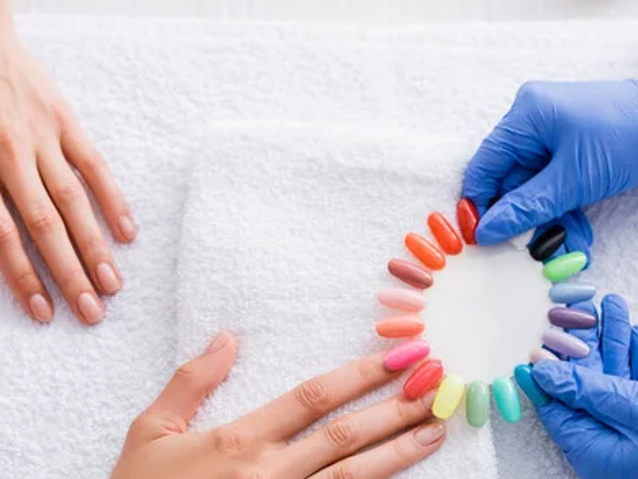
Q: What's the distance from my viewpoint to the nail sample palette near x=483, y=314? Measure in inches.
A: 38.5 in
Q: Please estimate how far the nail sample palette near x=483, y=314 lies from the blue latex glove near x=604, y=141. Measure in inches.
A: 6.0 in
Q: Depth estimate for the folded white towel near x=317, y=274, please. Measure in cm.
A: 96.8 cm
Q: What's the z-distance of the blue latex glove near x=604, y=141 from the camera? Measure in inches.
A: 38.8 in
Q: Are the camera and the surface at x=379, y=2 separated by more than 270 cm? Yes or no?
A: no
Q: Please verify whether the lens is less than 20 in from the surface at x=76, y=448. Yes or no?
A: no
